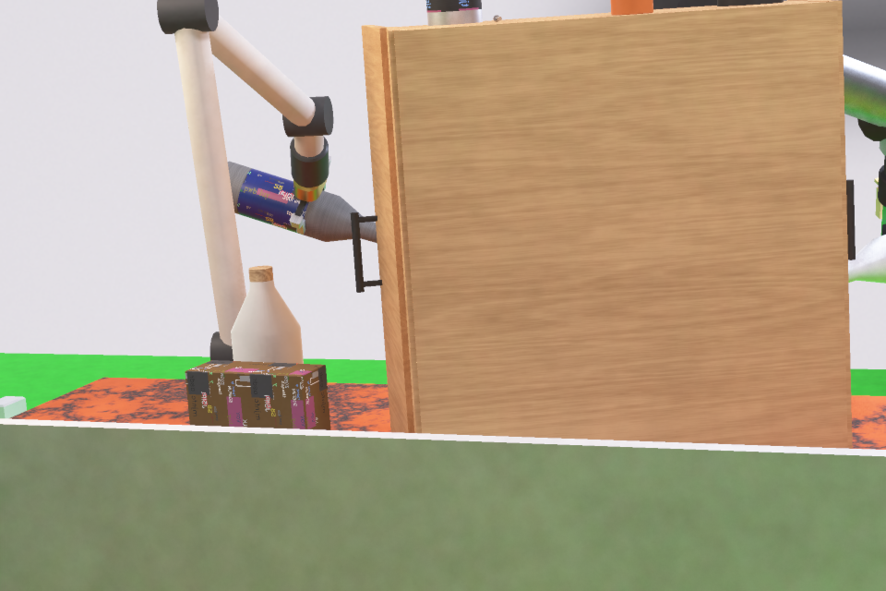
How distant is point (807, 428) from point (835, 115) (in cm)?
35.5

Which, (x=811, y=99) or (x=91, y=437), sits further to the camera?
(x=811, y=99)

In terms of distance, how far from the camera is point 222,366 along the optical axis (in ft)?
6.711

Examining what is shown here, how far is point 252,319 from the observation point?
83.56 inches

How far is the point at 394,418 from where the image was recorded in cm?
229.8

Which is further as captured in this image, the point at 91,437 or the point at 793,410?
the point at 793,410

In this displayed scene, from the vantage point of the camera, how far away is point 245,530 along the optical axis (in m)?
1.668

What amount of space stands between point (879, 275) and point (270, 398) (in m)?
1.171

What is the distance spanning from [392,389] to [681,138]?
606 millimetres

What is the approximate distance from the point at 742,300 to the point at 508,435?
0.302 m

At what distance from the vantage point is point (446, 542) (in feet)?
5.224

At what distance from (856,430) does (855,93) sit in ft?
1.632

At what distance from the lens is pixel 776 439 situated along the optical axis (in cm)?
194.0

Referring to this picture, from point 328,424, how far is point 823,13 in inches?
28.98

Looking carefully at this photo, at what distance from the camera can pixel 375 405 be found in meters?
2.694

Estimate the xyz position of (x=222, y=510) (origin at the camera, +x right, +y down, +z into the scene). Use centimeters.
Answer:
(-21.6, 21.0, 167.3)

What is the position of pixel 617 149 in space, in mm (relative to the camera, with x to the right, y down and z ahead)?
(192, -161, 1874)

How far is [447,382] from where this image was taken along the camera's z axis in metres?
1.912

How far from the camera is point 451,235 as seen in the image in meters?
1.883

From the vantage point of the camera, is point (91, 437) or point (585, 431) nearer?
point (91, 437)

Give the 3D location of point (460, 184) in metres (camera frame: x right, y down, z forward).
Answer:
(0.020, -0.122, 1.874)
